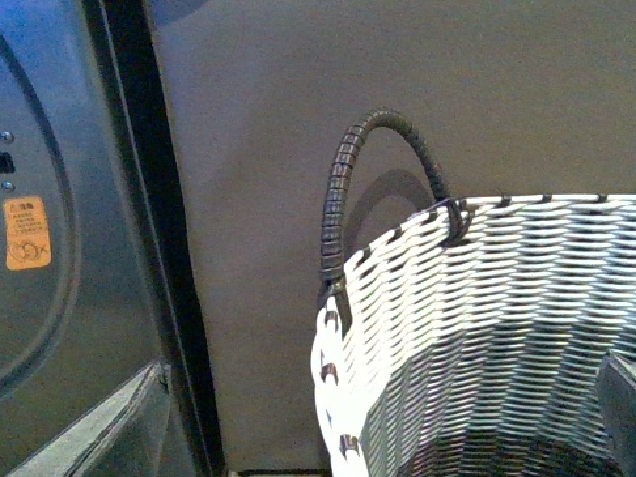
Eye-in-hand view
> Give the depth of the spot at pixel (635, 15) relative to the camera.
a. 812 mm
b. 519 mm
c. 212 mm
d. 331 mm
d
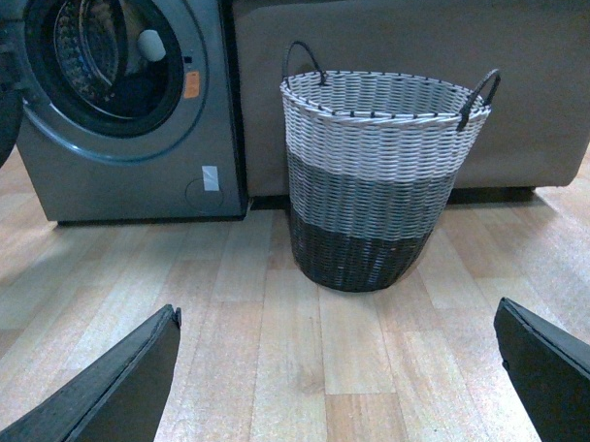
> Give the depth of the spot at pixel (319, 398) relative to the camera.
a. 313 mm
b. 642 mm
b
